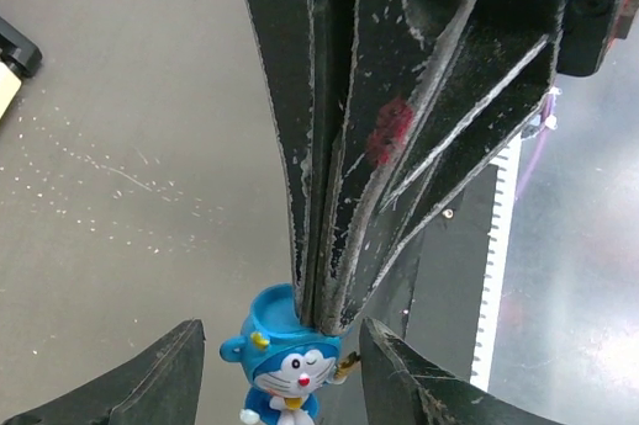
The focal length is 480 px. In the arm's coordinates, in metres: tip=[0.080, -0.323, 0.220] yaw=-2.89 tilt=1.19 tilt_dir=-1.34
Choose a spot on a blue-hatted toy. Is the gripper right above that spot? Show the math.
Blue-hatted toy: at (288, 359)
Where the gripper would land: (279, 332)
Error right in the picture ~ 0.001 m
Error up in the picture ~ -0.012 m
Picture right, in the arm's axes = (cos(yaw), sin(yaw)) = (cos(-2.89), sin(-2.89)) = (-0.969, -0.249)
Picture up, in the arm's axes = (-sin(yaw), cos(yaw)) = (0.249, -0.969)
Move = error right * picture right + error up * picture up = 0.001 * (-0.969, -0.249) + (-0.012) * (0.249, -0.969) = (-0.004, 0.011) m
New position = tip + move = (0.080, -0.323) + (-0.004, 0.011) = (0.076, -0.312) m
Distance to move = sqrt((-0.004)**2 + 0.011**2) = 0.012 m
Lined up (within 0.02 m)? 0.012 < 0.02, so yes
